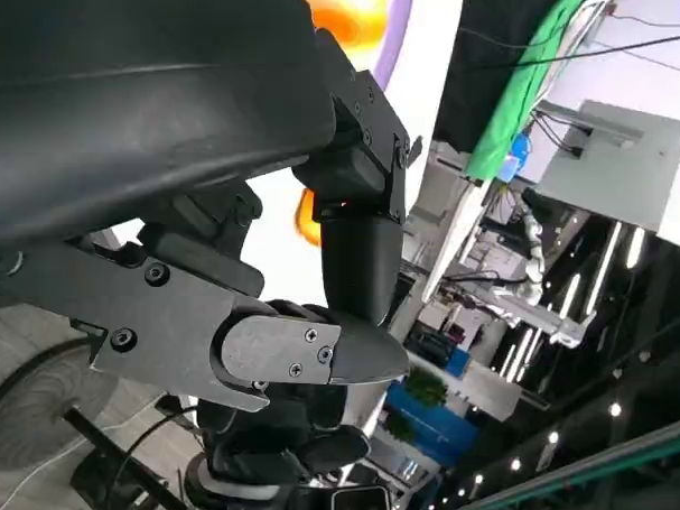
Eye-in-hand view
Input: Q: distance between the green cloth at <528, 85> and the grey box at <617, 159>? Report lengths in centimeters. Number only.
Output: 71.5
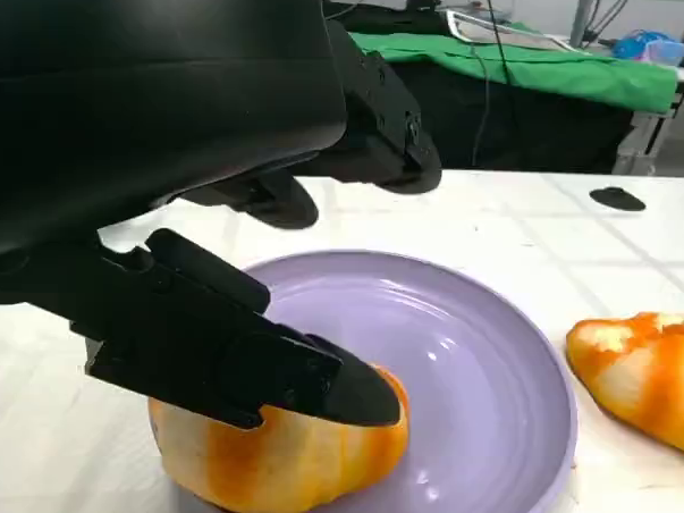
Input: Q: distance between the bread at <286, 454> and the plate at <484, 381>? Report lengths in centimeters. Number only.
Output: 13.2
